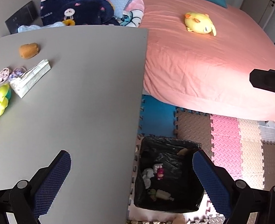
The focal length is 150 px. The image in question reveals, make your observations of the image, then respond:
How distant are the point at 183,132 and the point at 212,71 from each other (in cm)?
45.7

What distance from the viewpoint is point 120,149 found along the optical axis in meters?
0.182

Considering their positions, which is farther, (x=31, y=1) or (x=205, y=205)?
(x=205, y=205)

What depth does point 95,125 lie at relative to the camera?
0.193m

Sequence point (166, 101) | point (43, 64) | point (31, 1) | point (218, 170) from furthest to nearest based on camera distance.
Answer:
point (166, 101) → point (31, 1) → point (43, 64) → point (218, 170)

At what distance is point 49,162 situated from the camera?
0.163 meters

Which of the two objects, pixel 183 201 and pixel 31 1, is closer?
pixel 31 1

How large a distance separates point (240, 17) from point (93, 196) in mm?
2039

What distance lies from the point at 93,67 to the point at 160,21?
80.7cm

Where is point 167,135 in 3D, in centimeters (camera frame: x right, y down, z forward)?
(20.2, 15.4, 99.5)

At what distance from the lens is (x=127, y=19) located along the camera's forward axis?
2.285ft

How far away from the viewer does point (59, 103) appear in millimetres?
204

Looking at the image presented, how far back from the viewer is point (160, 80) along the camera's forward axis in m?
0.826

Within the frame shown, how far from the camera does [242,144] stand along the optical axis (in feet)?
3.214

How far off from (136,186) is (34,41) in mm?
673

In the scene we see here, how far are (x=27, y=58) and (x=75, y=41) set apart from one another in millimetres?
113

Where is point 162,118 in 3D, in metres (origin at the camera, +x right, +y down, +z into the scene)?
(0.176, 0.047, 1.046)

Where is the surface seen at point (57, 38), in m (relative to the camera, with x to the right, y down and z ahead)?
(-0.179, -0.166, 0.279)

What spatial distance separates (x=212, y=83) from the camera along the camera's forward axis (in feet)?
2.585

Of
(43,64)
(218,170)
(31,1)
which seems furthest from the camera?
(31,1)

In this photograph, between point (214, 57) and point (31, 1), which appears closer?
point (31, 1)

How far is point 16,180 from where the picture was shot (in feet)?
0.464

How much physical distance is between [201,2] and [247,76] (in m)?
1.040
